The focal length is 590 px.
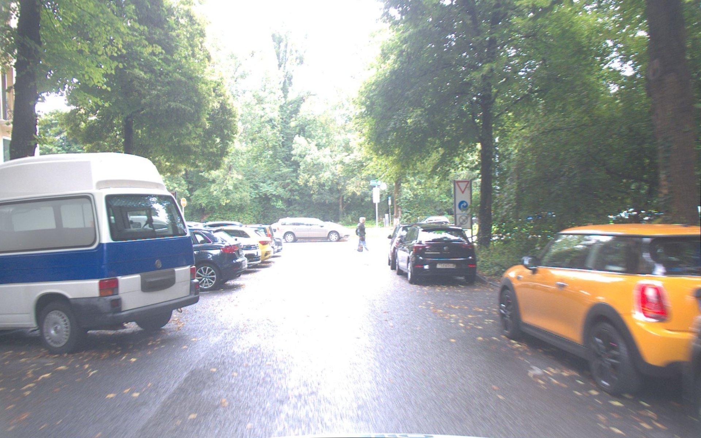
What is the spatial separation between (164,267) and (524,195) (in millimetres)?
10040

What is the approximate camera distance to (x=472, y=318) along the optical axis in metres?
9.03

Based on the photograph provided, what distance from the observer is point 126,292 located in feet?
22.9

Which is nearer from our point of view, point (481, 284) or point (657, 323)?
point (657, 323)

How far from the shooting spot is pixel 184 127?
19.4 meters

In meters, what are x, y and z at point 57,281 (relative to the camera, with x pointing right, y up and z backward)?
(-3.51, -0.74, -6.92)

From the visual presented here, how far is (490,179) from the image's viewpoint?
815 inches

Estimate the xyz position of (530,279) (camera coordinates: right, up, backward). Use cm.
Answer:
(210, -73, -710)

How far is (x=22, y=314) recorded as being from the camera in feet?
23.7

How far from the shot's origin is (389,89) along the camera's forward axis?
20.1 metres

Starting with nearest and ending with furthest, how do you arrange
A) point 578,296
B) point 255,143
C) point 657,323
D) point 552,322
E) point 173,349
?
1. point 657,323
2. point 578,296
3. point 552,322
4. point 173,349
5. point 255,143

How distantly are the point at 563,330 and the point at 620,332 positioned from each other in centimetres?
107

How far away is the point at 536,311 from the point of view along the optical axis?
6911 mm

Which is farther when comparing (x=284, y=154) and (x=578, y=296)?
(x=284, y=154)

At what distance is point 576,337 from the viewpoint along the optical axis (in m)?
5.94

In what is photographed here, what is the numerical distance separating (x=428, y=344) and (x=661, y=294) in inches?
117

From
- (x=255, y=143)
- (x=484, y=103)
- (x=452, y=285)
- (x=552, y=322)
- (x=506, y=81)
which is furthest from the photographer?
(x=255, y=143)

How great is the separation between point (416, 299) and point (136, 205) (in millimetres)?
5847

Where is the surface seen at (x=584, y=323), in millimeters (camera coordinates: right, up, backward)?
(2214, -1002, -5709)

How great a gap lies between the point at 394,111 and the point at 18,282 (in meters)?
15.0

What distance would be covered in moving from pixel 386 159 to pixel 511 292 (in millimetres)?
16613

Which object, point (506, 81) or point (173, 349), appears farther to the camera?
point (506, 81)

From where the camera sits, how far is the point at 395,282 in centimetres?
1506
